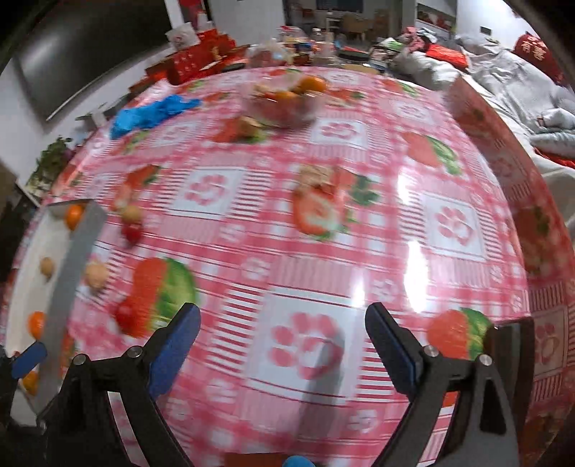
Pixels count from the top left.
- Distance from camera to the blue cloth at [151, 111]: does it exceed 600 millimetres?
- no
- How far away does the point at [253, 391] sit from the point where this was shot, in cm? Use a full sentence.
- From the lens, the point at [253, 391] is about 12.1 centimetres away.
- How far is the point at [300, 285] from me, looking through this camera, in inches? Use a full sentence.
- The range from the camera to the point at [300, 285] is 6.1 inches.
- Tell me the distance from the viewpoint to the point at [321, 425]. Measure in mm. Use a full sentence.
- From the lens, the point at [321, 425] is about 104 millimetres away.
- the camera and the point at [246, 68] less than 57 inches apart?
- yes
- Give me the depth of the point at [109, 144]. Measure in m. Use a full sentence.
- The z-distance from the camera to the point at [109, 144] is 0.341 metres.
